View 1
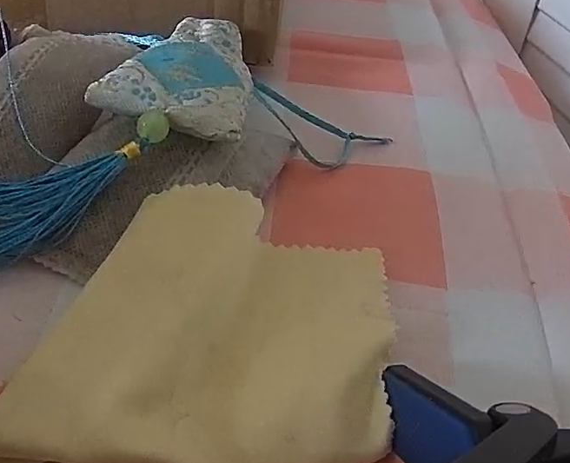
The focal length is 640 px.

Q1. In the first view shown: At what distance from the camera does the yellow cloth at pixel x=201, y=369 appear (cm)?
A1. About 13.1 centimeters

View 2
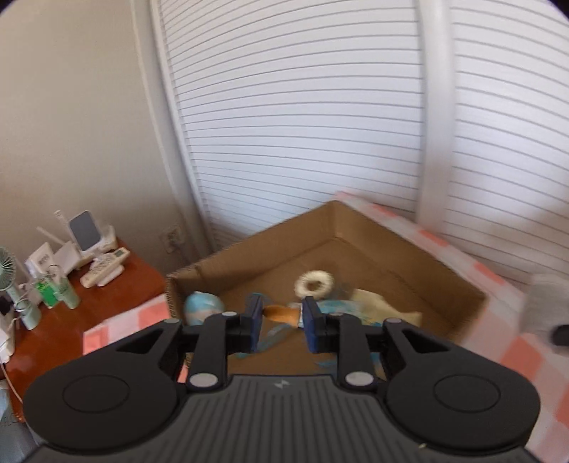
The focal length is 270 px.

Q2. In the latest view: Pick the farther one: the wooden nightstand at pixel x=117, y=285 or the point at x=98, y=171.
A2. The point at x=98, y=171

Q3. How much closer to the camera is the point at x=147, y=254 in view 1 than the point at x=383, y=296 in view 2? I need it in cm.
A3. 14.2 centimeters

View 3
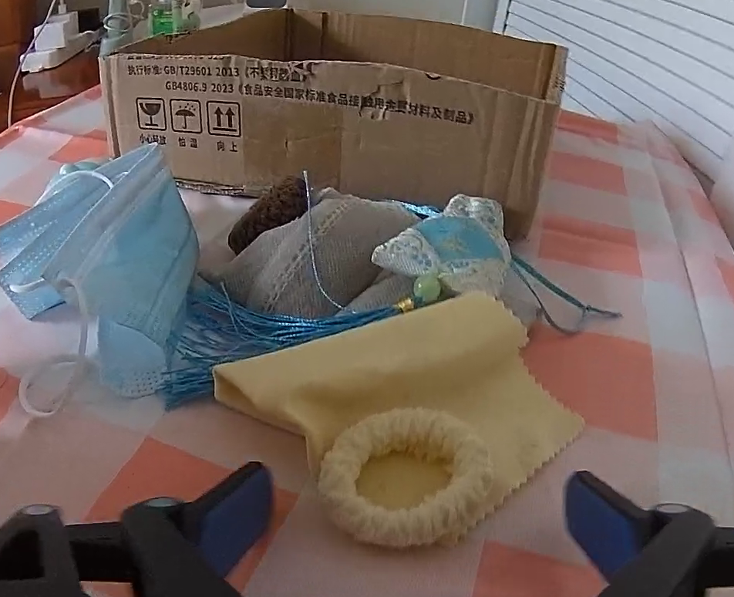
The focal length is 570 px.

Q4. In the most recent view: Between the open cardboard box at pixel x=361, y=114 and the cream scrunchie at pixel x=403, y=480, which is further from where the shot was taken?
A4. The open cardboard box

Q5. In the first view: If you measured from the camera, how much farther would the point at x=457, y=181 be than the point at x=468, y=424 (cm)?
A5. About 13.4 centimeters

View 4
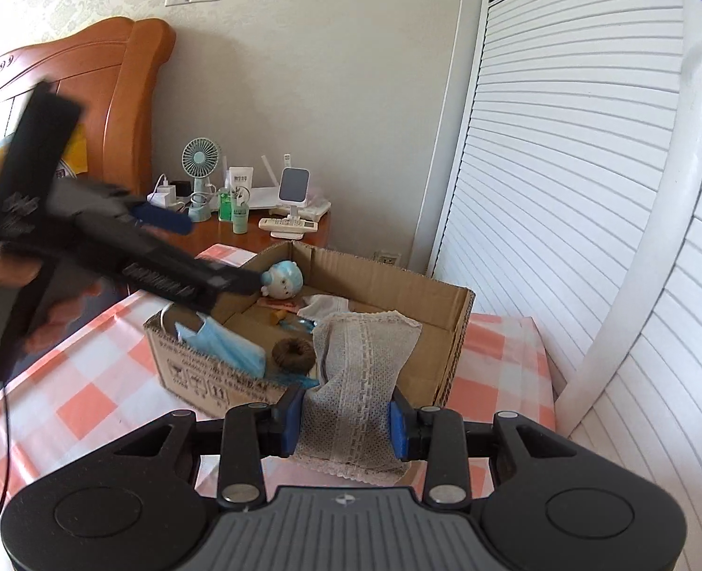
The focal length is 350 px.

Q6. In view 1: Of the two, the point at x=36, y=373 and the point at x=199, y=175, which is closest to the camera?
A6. The point at x=36, y=373

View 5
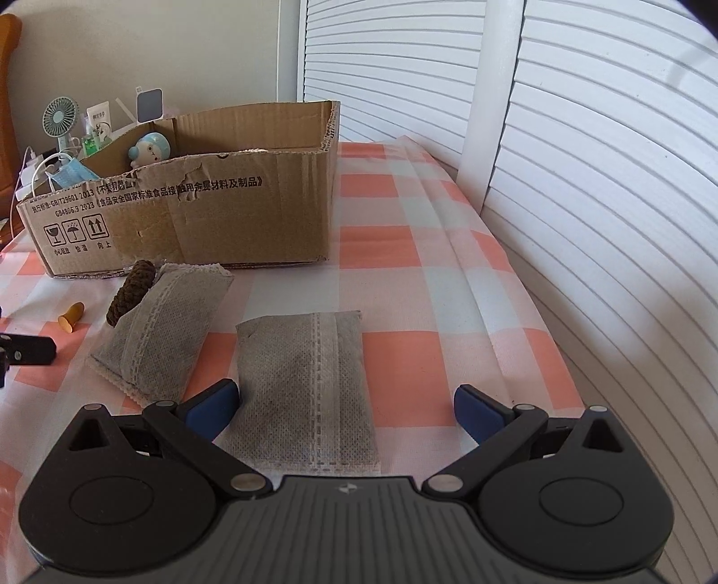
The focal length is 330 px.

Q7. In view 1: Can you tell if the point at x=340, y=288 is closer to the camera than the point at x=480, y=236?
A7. Yes

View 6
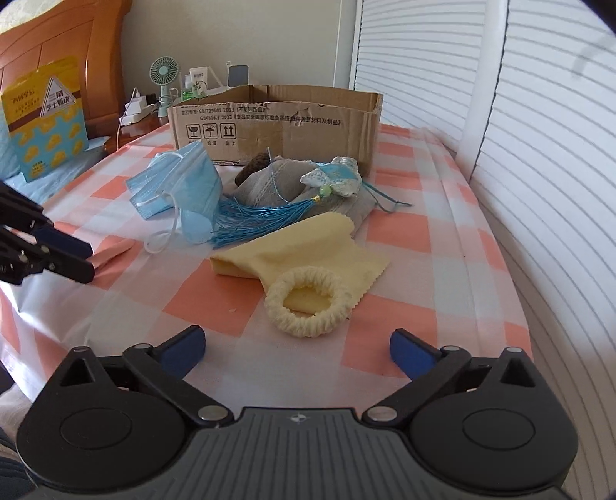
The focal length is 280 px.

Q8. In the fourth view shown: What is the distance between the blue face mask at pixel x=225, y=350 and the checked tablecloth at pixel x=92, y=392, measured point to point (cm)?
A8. About 17.7 centimeters

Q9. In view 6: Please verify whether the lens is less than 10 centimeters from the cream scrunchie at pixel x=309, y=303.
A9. No

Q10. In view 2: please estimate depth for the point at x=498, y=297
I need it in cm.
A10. About 25.6 centimeters

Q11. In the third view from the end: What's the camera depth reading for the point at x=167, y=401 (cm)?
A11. About 29.3 centimeters

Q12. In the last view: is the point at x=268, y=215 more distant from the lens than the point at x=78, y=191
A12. No

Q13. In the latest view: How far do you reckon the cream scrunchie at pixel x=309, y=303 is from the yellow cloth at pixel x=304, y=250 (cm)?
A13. About 3.8 centimeters

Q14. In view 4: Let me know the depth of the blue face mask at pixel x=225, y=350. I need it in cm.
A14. About 26.3 centimeters

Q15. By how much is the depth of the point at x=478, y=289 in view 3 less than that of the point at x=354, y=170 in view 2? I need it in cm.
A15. 29.5 centimeters

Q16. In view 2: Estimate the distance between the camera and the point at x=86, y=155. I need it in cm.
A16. About 59.8 centimeters

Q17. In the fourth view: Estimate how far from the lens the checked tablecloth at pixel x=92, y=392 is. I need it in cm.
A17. About 27.8 centimeters

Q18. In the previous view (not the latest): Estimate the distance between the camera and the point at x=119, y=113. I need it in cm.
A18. About 66.1 centimeters

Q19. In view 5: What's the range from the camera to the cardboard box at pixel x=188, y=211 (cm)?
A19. About 18.1 centimeters

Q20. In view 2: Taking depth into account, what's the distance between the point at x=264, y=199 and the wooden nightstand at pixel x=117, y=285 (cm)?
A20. About 43.6 centimeters

